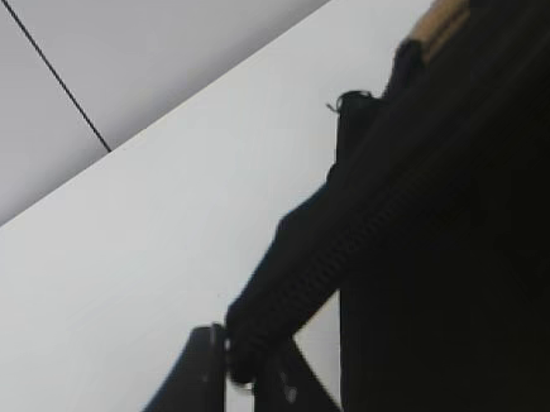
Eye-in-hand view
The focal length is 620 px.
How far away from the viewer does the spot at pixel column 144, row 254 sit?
Somewhere near 16.4 inches.
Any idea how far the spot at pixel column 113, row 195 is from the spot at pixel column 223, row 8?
They're about 7.1 inches apart.
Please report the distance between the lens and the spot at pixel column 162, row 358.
Depth: 14.3 inches.
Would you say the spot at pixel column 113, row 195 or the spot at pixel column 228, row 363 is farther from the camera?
I'd go with the spot at pixel column 113, row 195.
